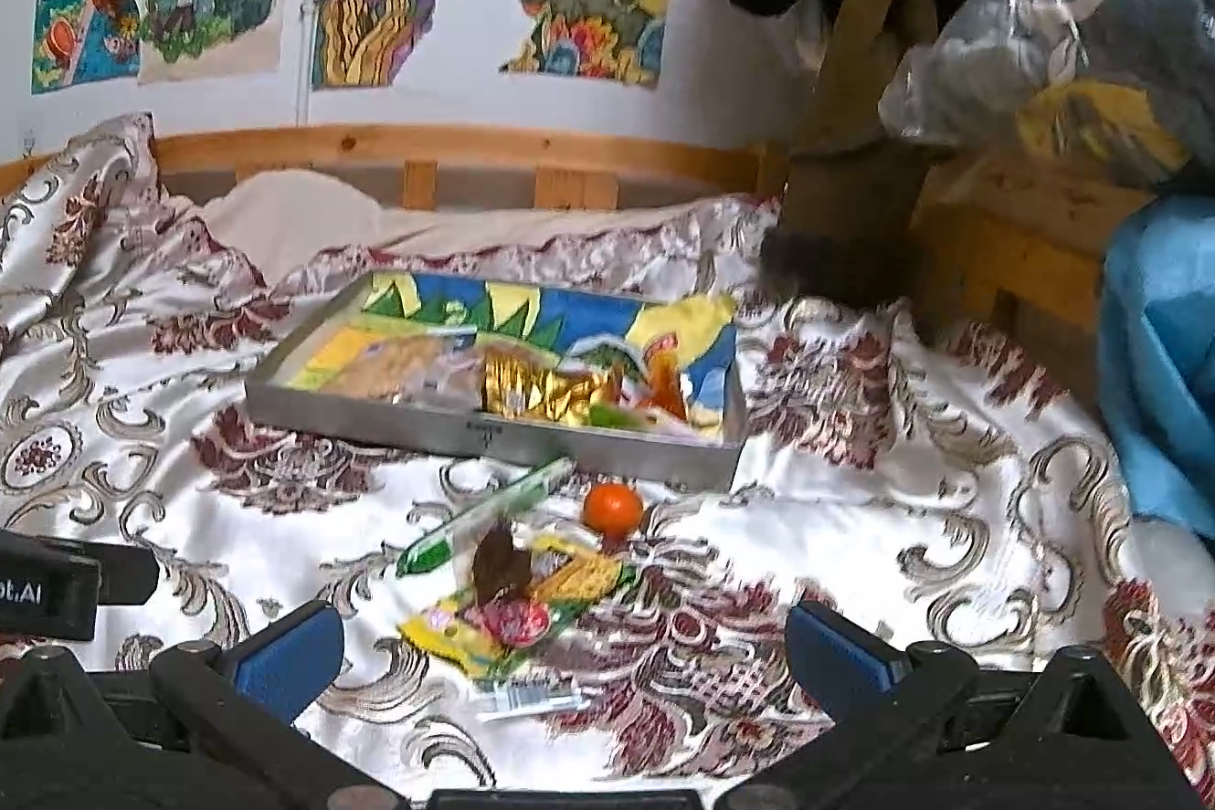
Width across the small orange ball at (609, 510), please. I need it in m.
~0.034 metres
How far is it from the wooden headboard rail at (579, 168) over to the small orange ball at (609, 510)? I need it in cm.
~69.9 centimetres
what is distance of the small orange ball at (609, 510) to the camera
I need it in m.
~0.376 metres
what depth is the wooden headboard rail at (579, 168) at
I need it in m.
~0.927 metres
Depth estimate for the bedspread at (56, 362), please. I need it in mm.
~447 millimetres
